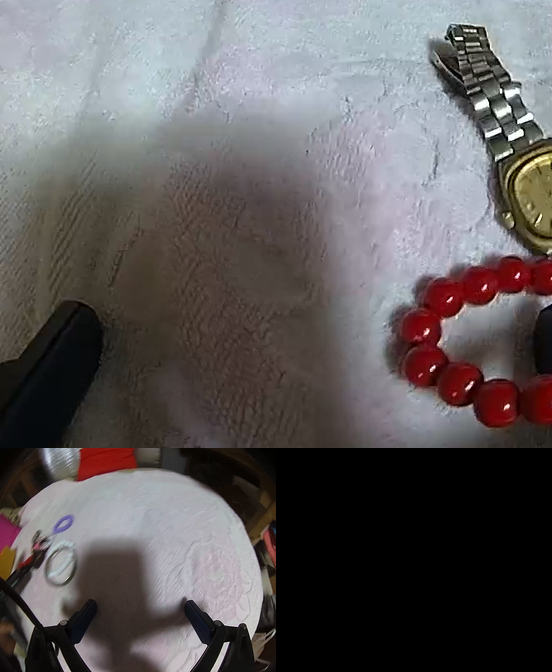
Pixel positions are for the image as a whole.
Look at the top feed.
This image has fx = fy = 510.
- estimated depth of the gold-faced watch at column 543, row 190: 115 millimetres.
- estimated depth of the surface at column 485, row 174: 126 millimetres.
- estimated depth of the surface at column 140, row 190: 131 millimetres.
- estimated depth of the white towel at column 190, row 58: 158 millimetres.
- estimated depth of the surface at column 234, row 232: 122 millimetres.
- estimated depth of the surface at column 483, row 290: 106 millimetres.
